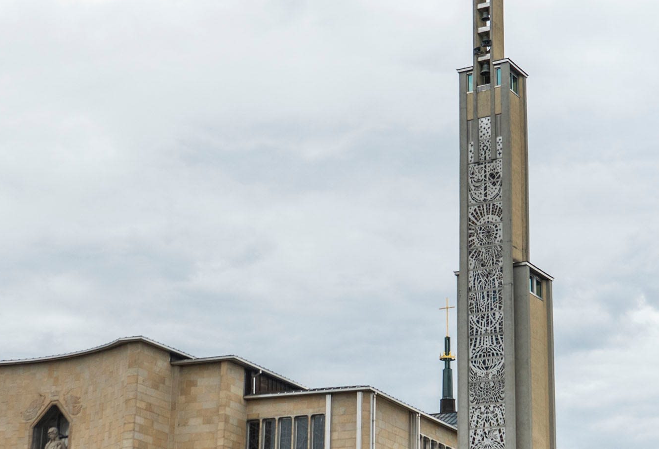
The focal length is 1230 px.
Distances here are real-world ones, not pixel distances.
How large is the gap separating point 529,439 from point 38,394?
24551mm

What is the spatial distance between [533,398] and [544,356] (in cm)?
247

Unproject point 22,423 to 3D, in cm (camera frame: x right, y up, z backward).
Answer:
(-1480, -960, -5893)

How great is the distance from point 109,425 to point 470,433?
55.9ft

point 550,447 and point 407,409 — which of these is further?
point 407,409

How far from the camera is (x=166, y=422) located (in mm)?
56418

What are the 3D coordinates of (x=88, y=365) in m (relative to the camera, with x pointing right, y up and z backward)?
(-11.43, -6.71, -58.01)

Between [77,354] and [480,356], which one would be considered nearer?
[480,356]

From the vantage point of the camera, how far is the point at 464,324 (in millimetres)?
50328

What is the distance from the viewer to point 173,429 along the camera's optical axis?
56.8 m

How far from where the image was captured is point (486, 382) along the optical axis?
49.0 metres

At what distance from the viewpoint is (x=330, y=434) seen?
5520cm

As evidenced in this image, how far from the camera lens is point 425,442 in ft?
197

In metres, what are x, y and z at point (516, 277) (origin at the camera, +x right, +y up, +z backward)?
(7.45, -2.14, -49.79)

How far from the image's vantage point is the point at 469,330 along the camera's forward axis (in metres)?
50.2

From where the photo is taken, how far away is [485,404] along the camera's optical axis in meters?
48.7

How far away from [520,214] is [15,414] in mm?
26251

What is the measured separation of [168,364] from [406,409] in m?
11.4

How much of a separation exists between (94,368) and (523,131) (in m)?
22.6

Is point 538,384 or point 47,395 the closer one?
point 538,384

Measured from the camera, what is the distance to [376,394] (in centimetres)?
5576
